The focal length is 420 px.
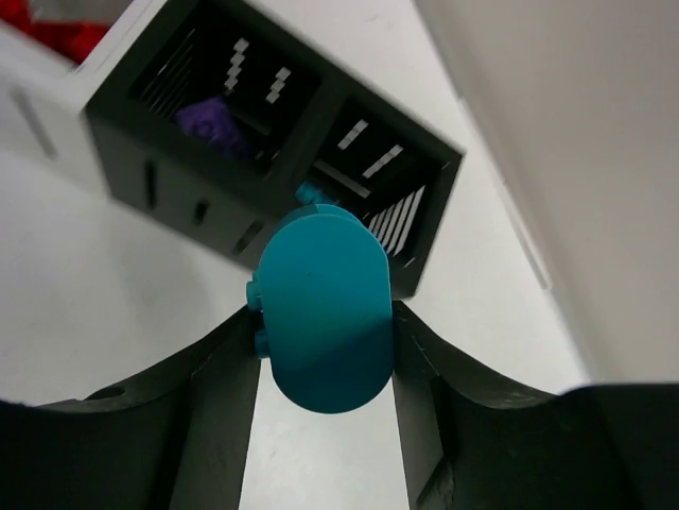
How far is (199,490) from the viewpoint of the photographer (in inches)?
3.26

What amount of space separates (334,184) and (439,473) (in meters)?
0.284

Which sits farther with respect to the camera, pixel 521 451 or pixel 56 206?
pixel 56 206

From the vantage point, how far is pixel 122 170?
0.238 metres

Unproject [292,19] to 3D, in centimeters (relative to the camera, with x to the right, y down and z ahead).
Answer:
(-4.7, -22.6, 39.5)

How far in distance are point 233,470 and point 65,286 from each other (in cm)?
23.8

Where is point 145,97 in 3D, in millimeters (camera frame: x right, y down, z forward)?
(-103, -84, 218)

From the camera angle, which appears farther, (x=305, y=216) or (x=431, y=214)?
(x=431, y=214)

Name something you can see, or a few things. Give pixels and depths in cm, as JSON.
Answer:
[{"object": "purple lego", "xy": [213, 119], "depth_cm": 29.6}, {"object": "teal oval lego", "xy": [324, 308], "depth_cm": 12.3}, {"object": "black container", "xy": [266, 139], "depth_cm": 31.9}]

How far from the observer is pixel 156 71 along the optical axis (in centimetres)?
21.5

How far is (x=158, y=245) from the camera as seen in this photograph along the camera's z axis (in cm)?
30.9

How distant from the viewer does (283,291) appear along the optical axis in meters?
0.122

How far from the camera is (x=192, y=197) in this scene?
0.232 meters

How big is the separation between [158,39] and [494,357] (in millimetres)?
378

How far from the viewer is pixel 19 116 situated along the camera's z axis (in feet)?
0.721

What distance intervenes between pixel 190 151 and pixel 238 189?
0.093ft

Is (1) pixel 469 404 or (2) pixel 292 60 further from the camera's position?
(2) pixel 292 60

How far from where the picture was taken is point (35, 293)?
0.272 metres
